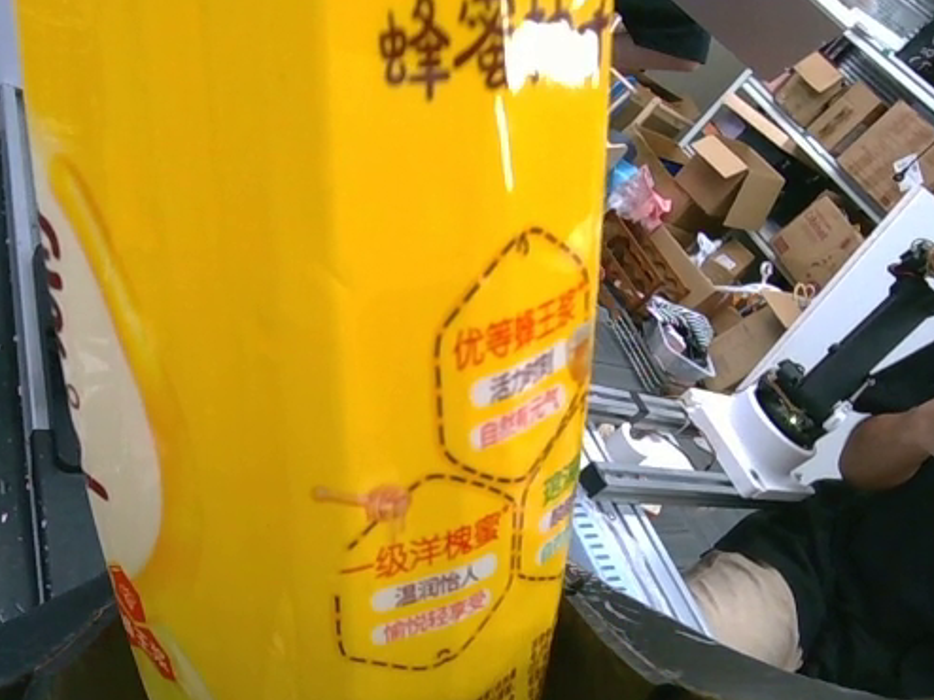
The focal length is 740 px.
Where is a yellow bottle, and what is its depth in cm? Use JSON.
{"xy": [322, 203], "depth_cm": 5.6}
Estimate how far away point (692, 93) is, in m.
4.10
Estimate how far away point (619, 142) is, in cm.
363.6
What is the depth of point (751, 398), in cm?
88.6
